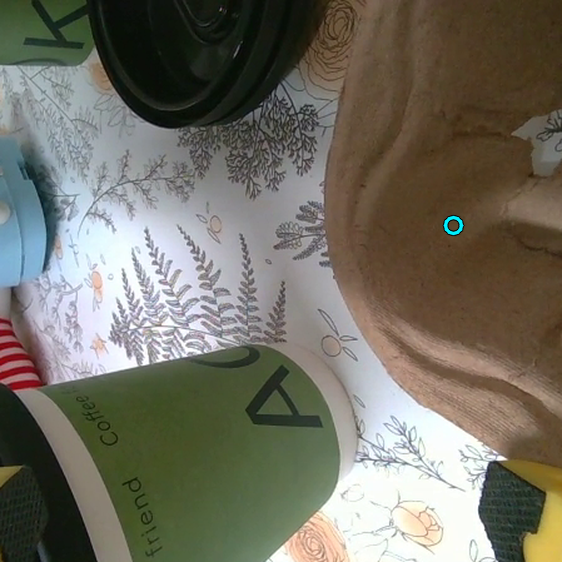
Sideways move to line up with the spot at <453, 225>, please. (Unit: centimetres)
4.6 to the right
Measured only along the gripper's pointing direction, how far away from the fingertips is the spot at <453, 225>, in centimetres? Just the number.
4.2
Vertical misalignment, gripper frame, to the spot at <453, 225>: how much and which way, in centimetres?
3.9 up
